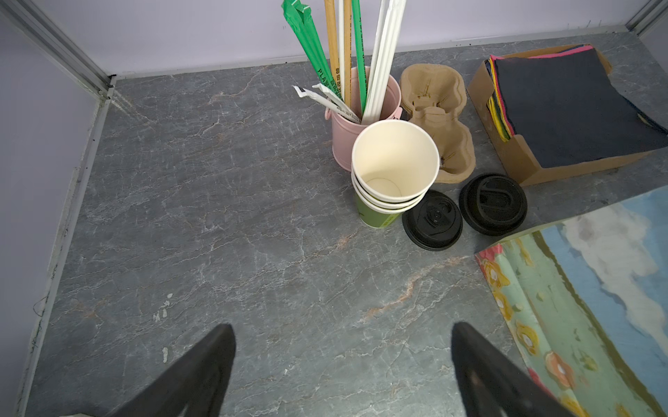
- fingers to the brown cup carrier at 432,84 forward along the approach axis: 40 centimeters
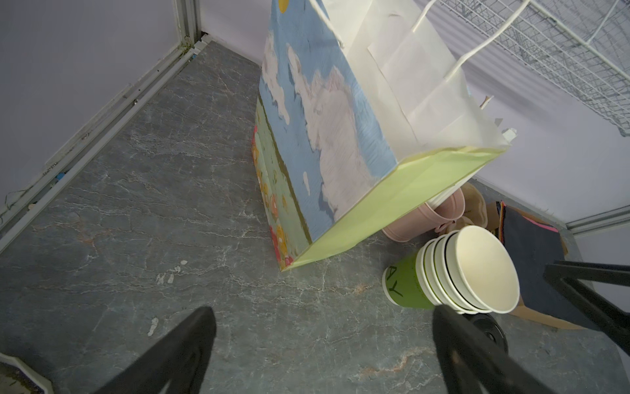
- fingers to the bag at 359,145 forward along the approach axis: 6 centimeters
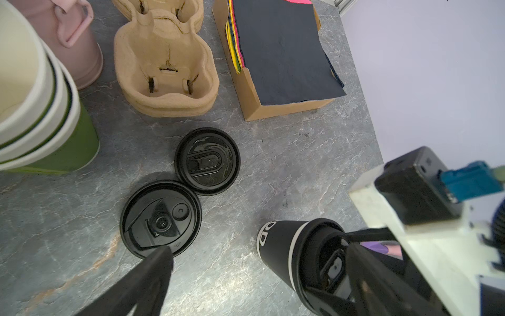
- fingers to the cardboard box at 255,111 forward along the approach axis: 22 centimeters
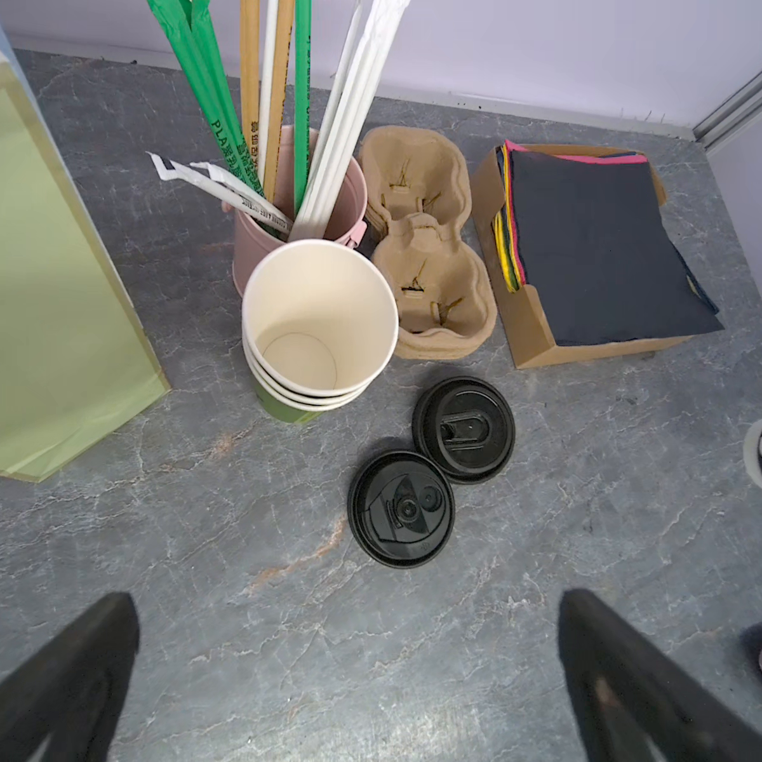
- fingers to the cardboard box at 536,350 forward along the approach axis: 31 centimeters
